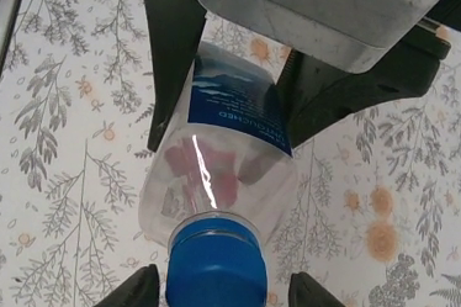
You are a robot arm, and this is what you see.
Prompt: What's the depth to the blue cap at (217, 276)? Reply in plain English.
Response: The camera depth at the blue cap at (217, 276) is 138 mm.

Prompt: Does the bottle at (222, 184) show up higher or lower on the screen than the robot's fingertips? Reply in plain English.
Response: The bottle at (222, 184) is higher in the photo.

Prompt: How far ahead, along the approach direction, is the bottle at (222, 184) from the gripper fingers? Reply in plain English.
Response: Ignoring sideways offset, the bottle at (222, 184) is ahead of the fingertips along the tool axis by 32 mm.

